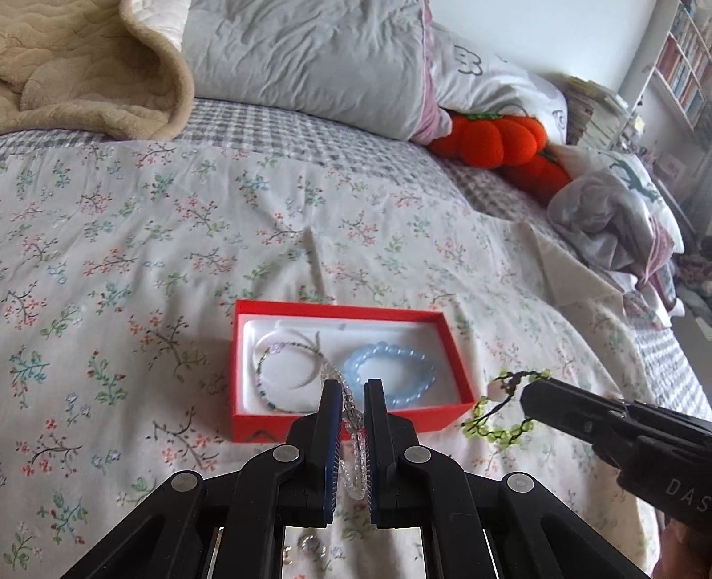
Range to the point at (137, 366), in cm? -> ~21.7 cm
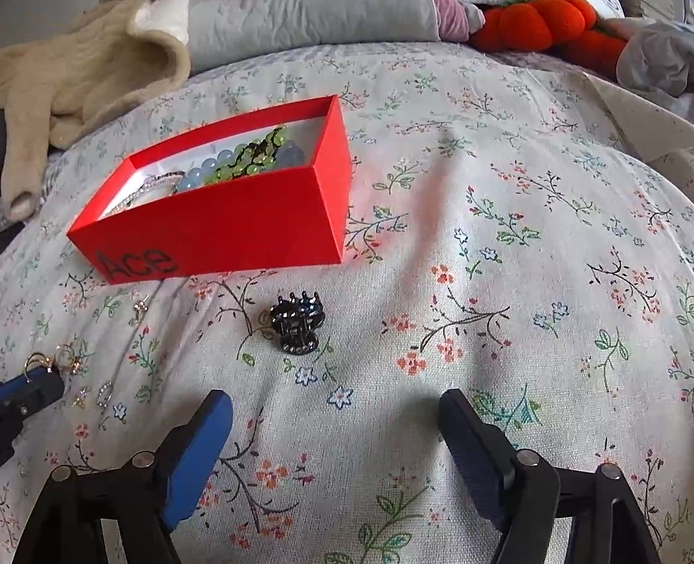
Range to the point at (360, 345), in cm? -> ~12.8 cm
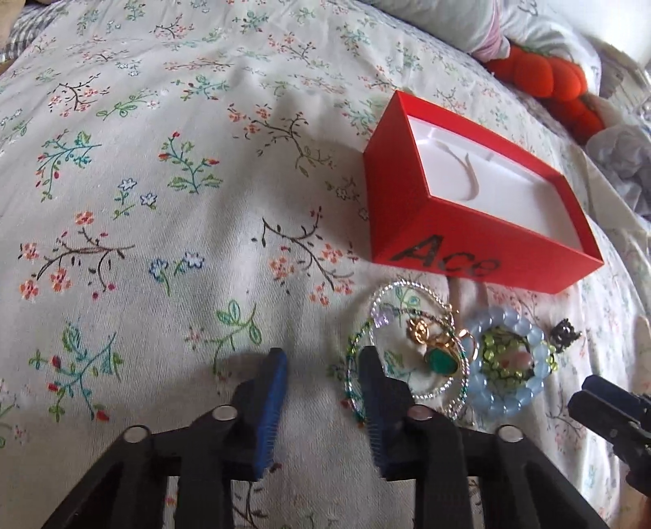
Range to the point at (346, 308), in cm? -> ~14.1 cm
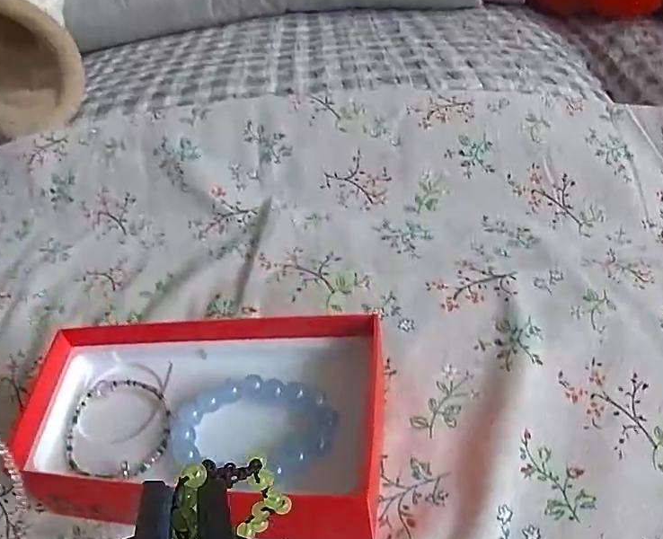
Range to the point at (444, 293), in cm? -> ~33.9 cm
